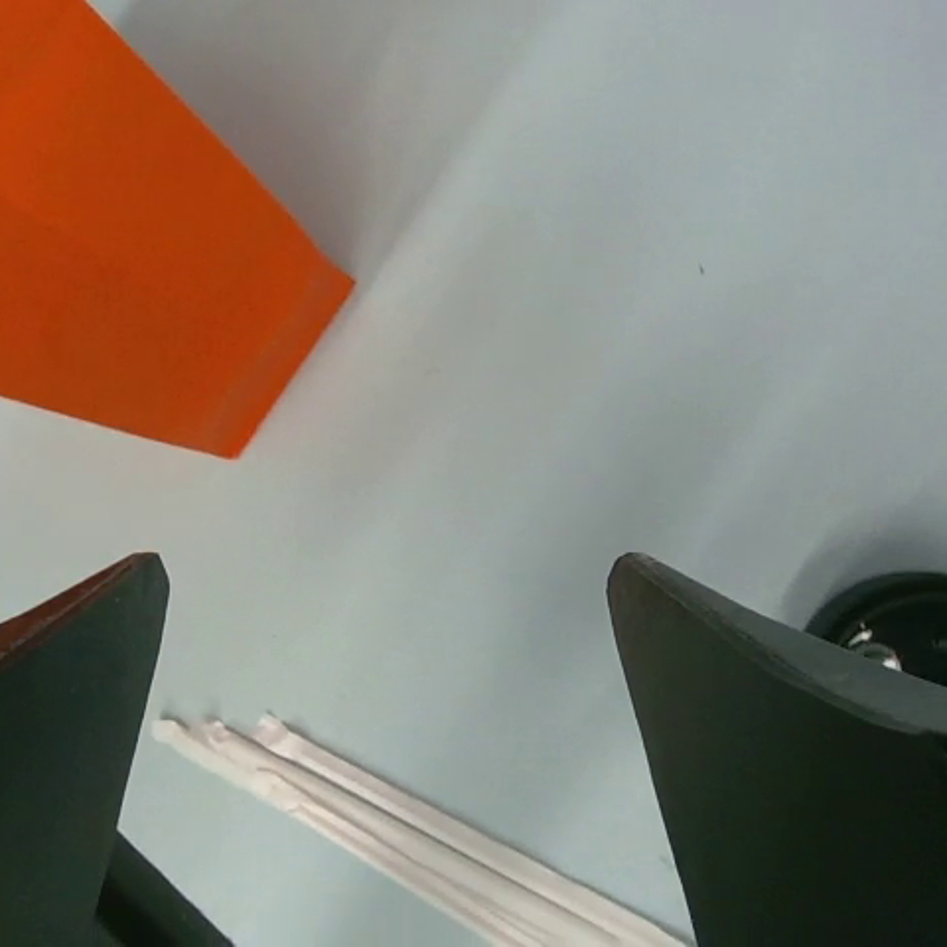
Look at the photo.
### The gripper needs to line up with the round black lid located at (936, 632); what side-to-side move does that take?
right by 0.192 metres

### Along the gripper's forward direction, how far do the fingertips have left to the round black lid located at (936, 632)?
0.046 metres

